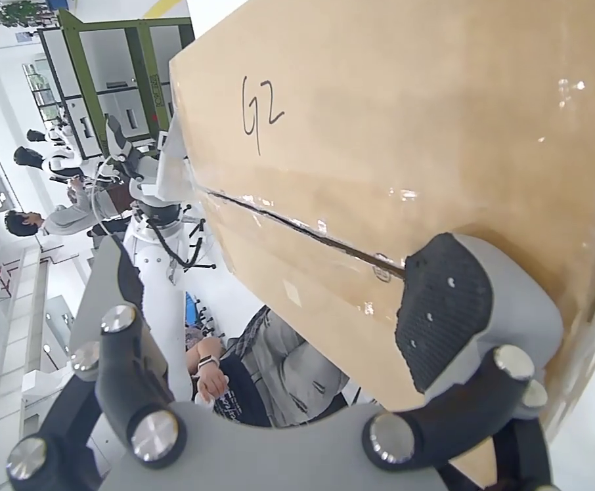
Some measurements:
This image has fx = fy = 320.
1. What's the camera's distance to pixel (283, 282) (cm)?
25.3 centimeters
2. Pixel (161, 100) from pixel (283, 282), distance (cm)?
165.4 centimeters
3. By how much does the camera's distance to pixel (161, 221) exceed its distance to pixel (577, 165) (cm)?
38.4 centimeters
